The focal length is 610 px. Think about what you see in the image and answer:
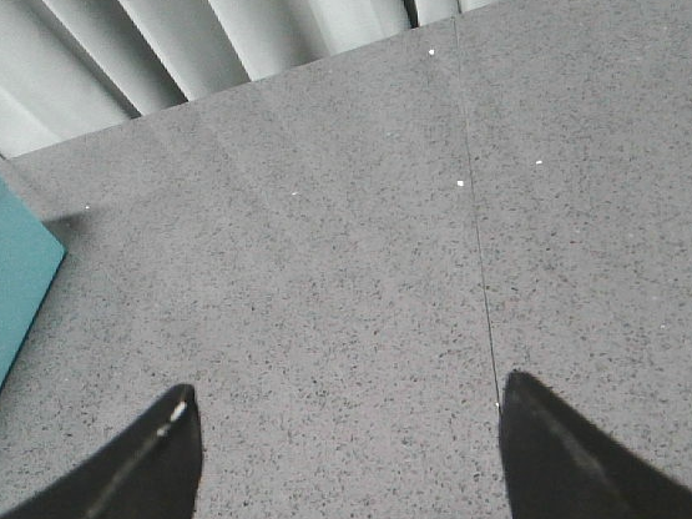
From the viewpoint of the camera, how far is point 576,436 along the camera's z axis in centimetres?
8.8

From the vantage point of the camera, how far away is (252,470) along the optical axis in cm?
38.8

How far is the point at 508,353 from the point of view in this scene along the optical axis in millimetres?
372

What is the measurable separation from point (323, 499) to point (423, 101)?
351mm

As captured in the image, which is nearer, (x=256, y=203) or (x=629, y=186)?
(x=629, y=186)

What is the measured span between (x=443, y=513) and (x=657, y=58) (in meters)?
0.374

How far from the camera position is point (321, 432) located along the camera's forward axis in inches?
15.21

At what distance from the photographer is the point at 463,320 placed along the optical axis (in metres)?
0.399

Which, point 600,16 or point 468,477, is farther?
point 600,16

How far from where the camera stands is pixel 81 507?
0.074 metres

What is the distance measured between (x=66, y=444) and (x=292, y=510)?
0.201m

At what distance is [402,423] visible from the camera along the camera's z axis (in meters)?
0.370

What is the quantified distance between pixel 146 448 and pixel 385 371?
1.040ft

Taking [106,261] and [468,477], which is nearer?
[468,477]

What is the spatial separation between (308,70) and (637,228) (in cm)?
39.1

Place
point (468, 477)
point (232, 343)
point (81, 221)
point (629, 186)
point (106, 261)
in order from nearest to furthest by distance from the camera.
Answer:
1. point (468, 477)
2. point (629, 186)
3. point (232, 343)
4. point (106, 261)
5. point (81, 221)

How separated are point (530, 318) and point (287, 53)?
1.433ft

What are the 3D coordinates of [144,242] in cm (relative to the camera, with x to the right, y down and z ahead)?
(-19.0, -1.6, 57.8)

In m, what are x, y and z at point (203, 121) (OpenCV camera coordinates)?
(-0.156, -0.151, 0.673)

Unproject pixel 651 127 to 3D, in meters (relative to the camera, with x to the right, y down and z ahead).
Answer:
(0.216, -0.093, 0.436)

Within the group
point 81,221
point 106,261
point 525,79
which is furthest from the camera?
point 81,221

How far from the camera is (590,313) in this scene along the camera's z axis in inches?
14.49

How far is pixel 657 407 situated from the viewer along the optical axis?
32.3 centimetres
